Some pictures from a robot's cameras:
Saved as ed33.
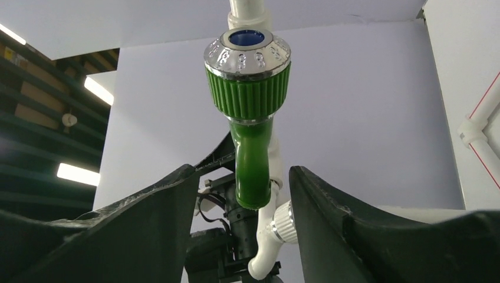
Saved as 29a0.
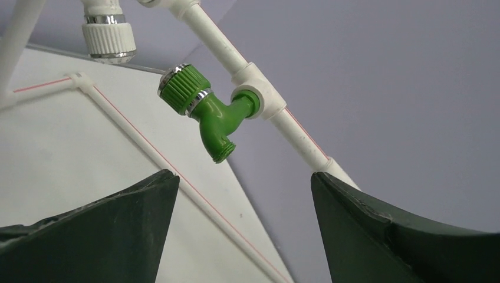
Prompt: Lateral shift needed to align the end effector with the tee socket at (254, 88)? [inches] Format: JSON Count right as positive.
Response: {"right_in": 0.4}

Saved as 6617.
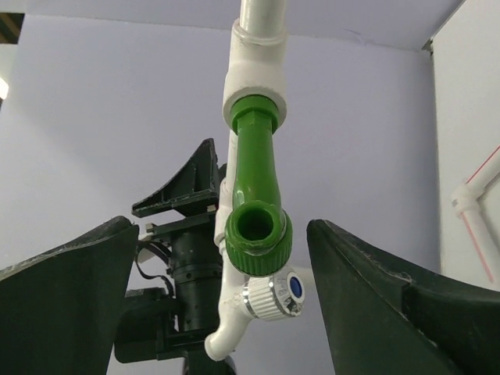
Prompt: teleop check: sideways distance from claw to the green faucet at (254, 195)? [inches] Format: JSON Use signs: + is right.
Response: {"right_in": 0.6}

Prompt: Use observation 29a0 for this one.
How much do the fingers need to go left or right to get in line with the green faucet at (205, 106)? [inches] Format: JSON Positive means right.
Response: {"right_in": -1.2}

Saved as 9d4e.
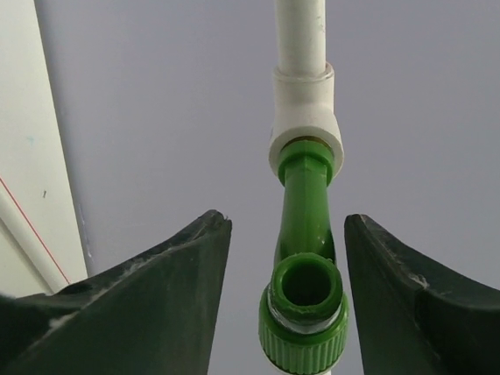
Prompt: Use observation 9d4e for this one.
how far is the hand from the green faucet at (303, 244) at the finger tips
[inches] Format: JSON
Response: {"result_in": 0.9}

